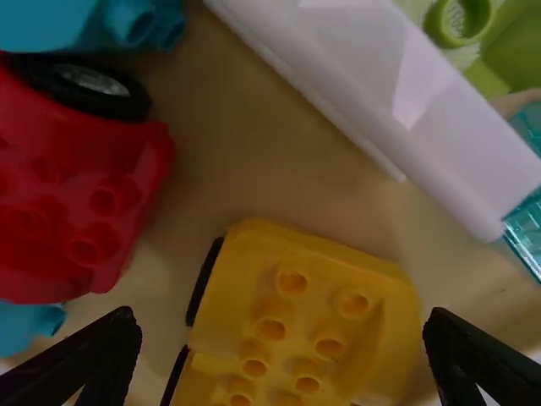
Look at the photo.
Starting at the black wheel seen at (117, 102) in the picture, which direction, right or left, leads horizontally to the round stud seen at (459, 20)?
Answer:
right
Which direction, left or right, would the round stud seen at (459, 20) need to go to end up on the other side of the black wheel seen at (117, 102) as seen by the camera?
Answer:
left
